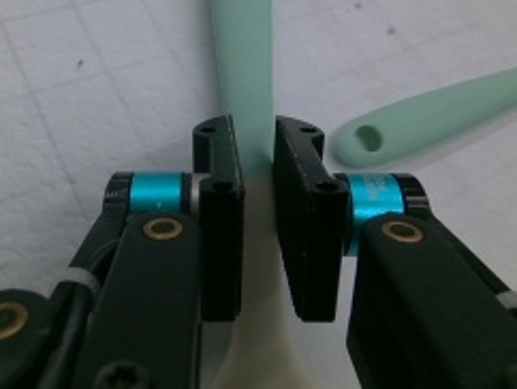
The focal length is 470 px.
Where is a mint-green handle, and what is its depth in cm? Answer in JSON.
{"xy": [240, 18], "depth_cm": 12.3}
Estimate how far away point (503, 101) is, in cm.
14.8
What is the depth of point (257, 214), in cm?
9.3
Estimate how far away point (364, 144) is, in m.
0.128
